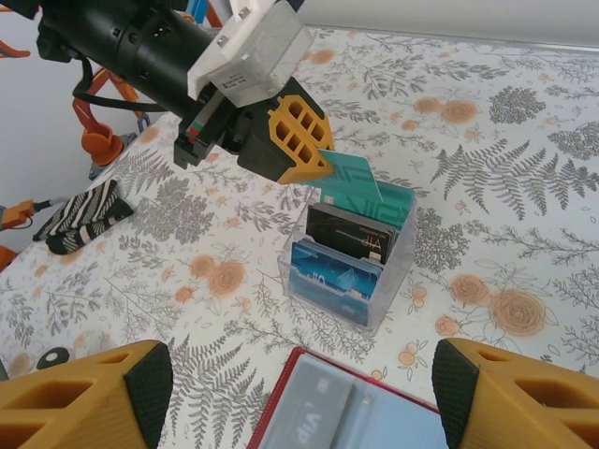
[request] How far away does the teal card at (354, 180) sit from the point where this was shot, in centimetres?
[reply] 28.2cm from the camera.
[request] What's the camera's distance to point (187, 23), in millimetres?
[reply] 230mm.
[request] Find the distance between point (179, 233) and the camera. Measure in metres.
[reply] Its depth is about 0.494m.
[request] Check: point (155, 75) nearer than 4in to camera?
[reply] No
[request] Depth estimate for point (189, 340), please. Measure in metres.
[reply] Around 0.396m.
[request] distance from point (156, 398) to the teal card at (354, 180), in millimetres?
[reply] ~223mm
